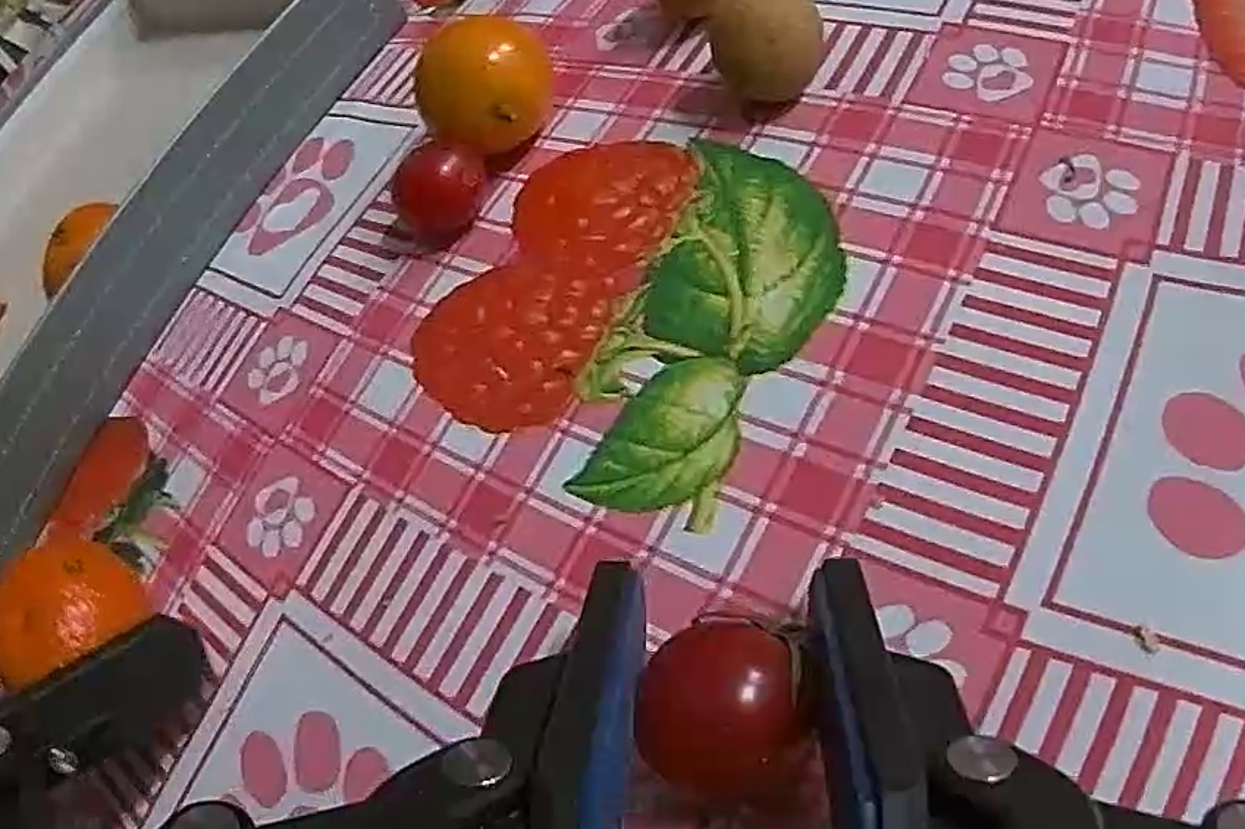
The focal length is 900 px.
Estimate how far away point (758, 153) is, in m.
0.188
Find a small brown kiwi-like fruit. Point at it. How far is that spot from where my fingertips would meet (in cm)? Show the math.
Where the fingertips would meet: pixel (725, 613), depth ~ 12.9 cm
Small brown kiwi-like fruit: pixel (770, 27), depth ~ 18.0 cm
Forward = object depth - fingertip depth = 18.0 - 12.9 = 5.1 cm
Right of the fingertips ~ 1.0 cm
Down from the fingertips ~ -10.7 cm
Distance = sqrt(forward**2 + right**2 + down**2) = sqrt(5.1**2 + 1.0**2 + (-10.7)**2) = 11.9 cm
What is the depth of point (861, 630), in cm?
10.3
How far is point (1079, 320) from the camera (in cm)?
14.5
